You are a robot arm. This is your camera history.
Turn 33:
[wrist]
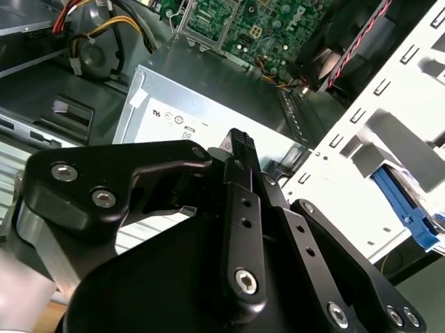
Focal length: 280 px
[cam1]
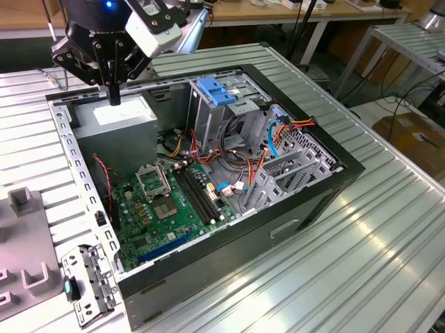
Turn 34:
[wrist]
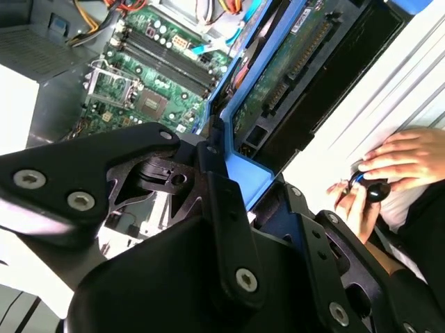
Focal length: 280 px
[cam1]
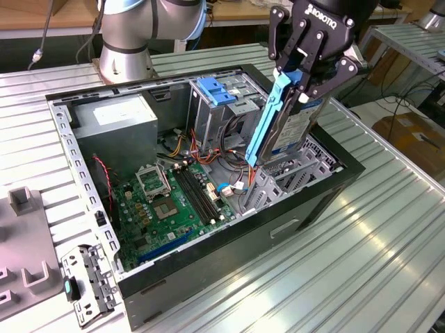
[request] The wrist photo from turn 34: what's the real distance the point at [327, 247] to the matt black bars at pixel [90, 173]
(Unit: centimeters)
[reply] 8
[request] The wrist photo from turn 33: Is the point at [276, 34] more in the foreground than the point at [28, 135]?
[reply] Nope.
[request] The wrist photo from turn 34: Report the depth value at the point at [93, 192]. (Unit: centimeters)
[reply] 7
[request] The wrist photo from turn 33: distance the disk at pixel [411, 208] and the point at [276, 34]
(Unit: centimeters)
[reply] 24
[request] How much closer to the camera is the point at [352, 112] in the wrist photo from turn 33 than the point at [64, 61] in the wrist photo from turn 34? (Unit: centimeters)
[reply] 15
